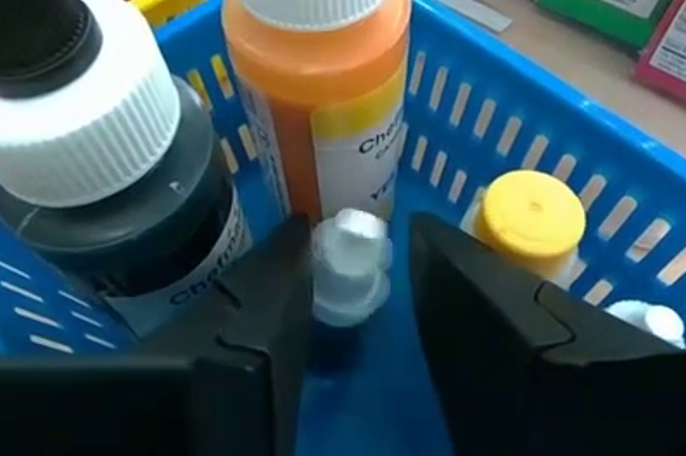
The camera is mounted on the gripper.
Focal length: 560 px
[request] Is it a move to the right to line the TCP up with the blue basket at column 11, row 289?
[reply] No
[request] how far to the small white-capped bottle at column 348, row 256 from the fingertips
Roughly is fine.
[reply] I estimate 0.01 m.
